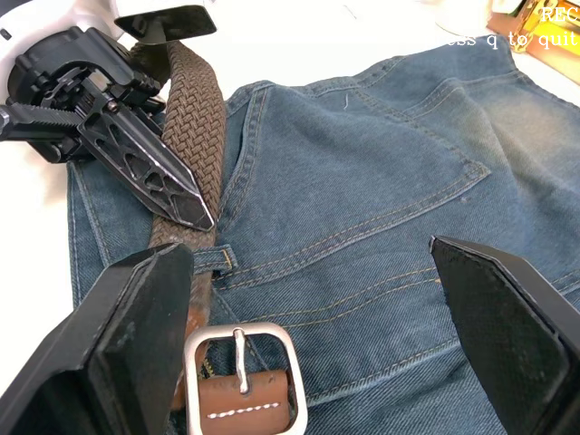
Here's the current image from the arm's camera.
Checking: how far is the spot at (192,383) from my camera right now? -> It's 113 millimeters away.
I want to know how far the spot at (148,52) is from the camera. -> I'd estimate 189 millimeters.
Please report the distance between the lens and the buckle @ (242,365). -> 123 millimeters, roughly.
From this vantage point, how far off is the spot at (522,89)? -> It's roughly 373 millimeters from the lens.
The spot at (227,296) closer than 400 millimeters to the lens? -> yes
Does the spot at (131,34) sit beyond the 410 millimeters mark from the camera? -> no
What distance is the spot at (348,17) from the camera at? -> I'd say 463 millimeters.
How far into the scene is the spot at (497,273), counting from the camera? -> Roughly 73 millimeters from the viewpoint.
